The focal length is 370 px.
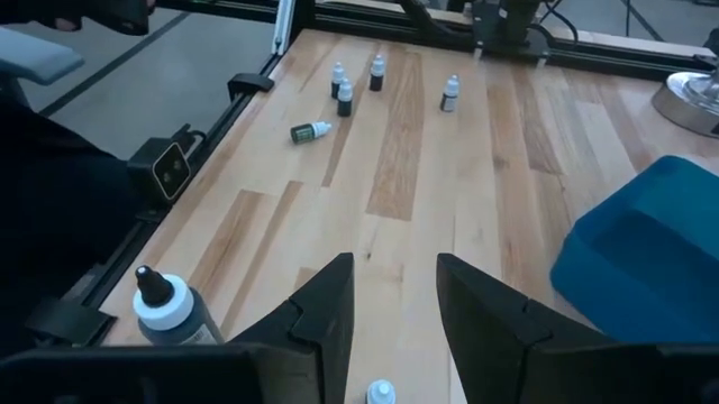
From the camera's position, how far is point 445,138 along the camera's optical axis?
1.509ft

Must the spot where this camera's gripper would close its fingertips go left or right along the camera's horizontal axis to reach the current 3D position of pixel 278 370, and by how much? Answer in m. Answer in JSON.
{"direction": "left", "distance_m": 0.020}

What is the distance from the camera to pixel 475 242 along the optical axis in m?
0.352

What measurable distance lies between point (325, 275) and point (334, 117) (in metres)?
0.407

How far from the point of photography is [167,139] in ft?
1.119

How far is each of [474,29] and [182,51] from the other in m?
2.166

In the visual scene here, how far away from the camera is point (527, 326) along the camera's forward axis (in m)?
0.063

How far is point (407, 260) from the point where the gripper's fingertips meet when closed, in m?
0.228

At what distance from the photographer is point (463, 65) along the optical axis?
598 mm

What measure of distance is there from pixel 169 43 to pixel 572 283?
267.1cm

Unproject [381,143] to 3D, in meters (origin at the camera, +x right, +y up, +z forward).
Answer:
(0.026, 0.074, 0.444)

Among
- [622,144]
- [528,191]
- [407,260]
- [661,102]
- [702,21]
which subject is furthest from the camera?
[702,21]

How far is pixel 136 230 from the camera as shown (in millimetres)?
335

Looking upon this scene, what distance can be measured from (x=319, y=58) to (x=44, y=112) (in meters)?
1.880

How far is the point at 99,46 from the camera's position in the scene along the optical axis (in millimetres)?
2203

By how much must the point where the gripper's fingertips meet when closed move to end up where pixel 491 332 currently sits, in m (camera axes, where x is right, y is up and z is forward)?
(0.015, -0.006, -0.039)

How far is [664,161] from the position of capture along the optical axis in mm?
354

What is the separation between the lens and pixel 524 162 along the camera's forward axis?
43.9cm

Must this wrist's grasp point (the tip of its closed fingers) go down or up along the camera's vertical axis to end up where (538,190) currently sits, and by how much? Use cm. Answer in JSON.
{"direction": "up", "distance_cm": 3.4}

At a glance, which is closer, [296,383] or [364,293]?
[296,383]

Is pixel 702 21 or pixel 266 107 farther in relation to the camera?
pixel 702 21

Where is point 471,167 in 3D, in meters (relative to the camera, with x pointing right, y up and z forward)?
(0.129, 0.043, 0.426)

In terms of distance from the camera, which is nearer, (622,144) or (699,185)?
(699,185)

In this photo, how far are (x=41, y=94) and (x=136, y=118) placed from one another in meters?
0.562

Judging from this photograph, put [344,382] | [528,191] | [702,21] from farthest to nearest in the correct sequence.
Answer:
[702,21], [528,191], [344,382]

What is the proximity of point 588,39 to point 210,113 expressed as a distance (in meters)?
1.643

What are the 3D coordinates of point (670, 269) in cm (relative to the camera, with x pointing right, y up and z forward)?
(29.4, -6.2, 34.3)
